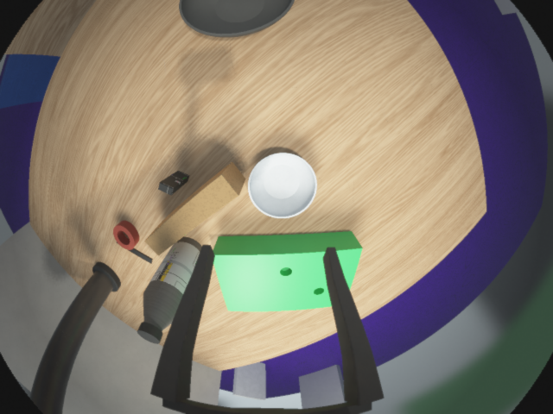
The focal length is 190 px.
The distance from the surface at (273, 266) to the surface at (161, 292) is 157 millimeters.
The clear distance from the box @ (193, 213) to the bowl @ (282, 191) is 6 millimeters.
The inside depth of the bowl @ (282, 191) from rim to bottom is 23 millimeters.
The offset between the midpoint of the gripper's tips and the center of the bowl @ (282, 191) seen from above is 19 millimeters.
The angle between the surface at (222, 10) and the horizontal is 0 degrees.
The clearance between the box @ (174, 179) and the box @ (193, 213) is 18 millimeters.
